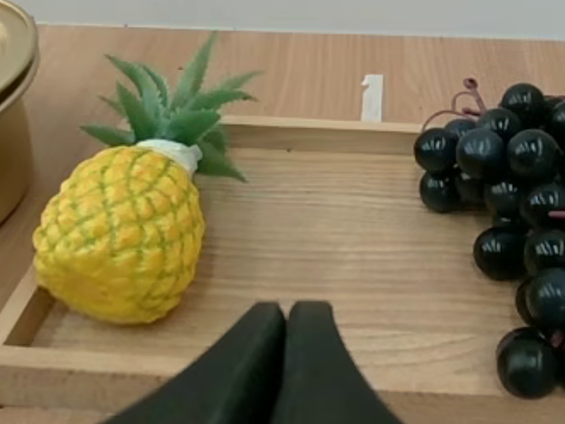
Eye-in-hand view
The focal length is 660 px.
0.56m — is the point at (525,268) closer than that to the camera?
yes
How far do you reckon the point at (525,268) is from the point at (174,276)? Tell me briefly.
Roughly 0.139m in a straight line.
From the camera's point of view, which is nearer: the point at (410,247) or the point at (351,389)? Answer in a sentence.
It's the point at (351,389).
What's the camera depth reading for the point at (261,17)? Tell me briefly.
Roughly 0.475m.
